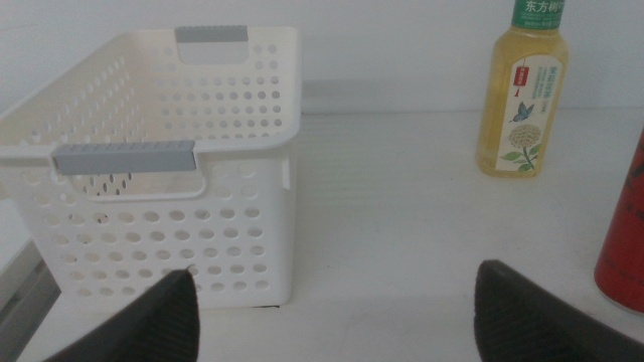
[request] Would you be wrong to say the bottle located at (530, 48) is in neither the centre nor the right of the picture?
[reply] yes
[request] Because of the bottle located at (530, 48), which side of the frame is the risky lane, left or right?
[reply] right
